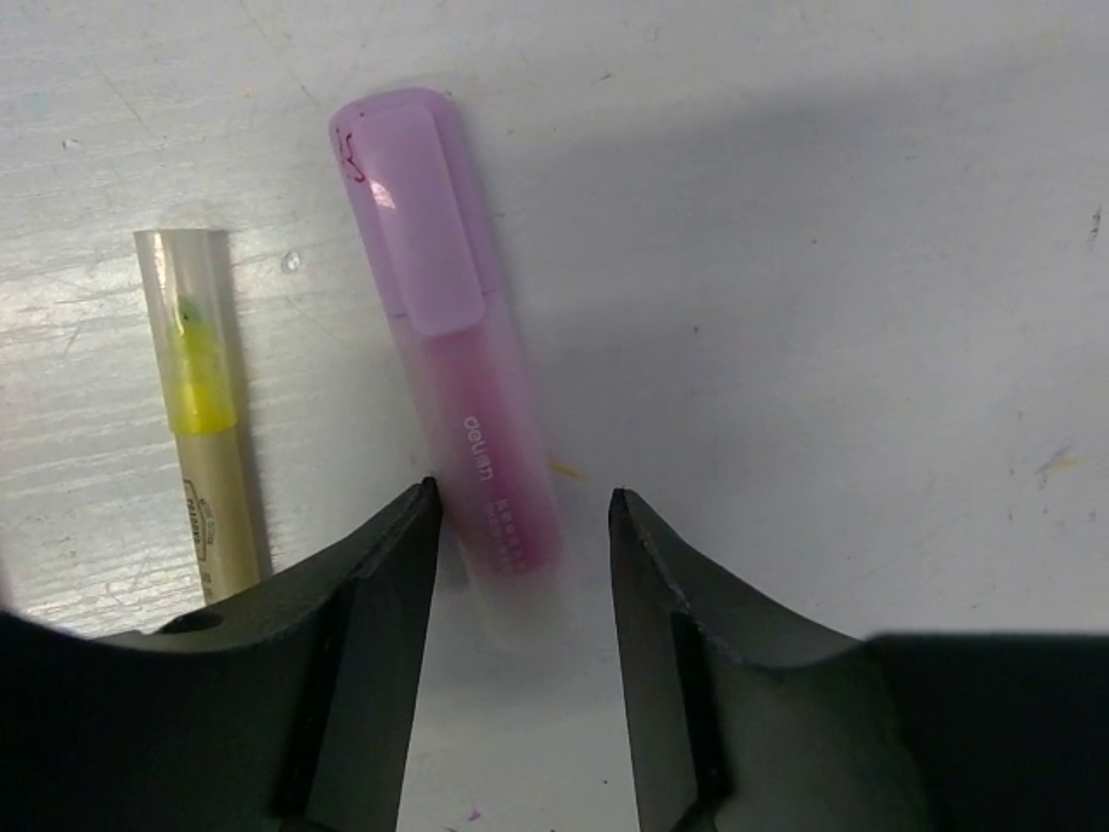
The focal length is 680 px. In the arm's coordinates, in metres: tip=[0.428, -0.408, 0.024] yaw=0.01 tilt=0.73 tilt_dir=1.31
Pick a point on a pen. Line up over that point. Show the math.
Pen: at (175, 259)
Going straight down, the gripper lands at: (525, 501)
Offset right in the picture ≈ -0.065 m
Offset up in the picture ≈ 0.051 m
Picture right, in the arm's axes = (cos(yaw), sin(yaw)) = (cos(0.01), sin(0.01)) = (1.000, 0.010)
Picture up, in the arm's axes = (-sin(yaw), cos(yaw)) = (-0.010, 1.000)
Move = offset right * picture right + offset up * picture up = -0.065 * (1.000, 0.010) + 0.051 * (-0.010, 1.000) = (-0.066, 0.050) m
New position = tip + move = (0.428, -0.408) + (-0.066, 0.050) = (0.362, -0.358) m
Length of the move = sqrt((-0.066)^2 + 0.050^2) = 0.083 m
Lined up before moving (within 0.02 m)? 0.083 >= 0.02, so no
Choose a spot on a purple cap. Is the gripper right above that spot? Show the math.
Purple cap: at (409, 181)
Going straight down, the gripper lands at: (525, 501)
Offset right in the picture ≈ -0.023 m
Offset up in the picture ≈ 0.066 m
Picture right, in the arm's axes = (cos(yaw), sin(yaw)) = (cos(0.01), sin(0.01)) = (1.000, 0.010)
Picture up, in the arm's axes = (-sin(yaw), cos(yaw)) = (-0.010, 1.000)
Move = offset right * picture right + offset up * picture up = -0.023 * (1.000, 0.010) + 0.066 * (-0.010, 1.000) = (-0.024, 0.066) m
New position = tip + move = (0.428, -0.408) + (-0.024, 0.066) = (0.404, -0.342) m
Length of the move = sqrt((-0.024)^2 + 0.066^2) = 0.070 m
Lined up (within 0.02 m)? 0.070 >= 0.02, so no
